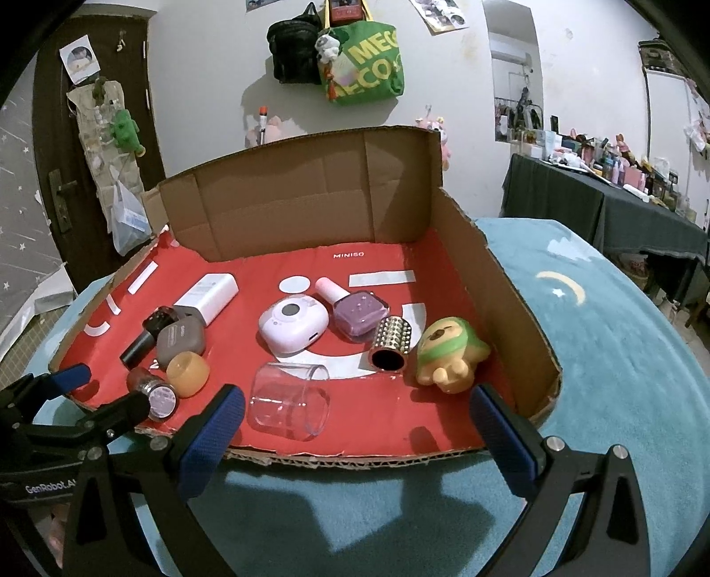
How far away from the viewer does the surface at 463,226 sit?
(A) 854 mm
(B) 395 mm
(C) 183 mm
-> (C)
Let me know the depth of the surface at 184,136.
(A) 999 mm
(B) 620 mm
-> (A)
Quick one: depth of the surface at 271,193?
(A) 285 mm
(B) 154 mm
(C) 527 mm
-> (A)
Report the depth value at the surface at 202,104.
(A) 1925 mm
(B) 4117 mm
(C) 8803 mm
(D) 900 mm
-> (D)
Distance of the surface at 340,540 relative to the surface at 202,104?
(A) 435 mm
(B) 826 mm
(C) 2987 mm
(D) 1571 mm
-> (D)
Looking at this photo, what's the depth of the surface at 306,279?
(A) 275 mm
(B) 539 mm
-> (A)
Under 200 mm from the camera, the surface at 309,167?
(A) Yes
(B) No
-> (B)
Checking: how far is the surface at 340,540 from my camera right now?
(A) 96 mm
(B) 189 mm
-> (A)
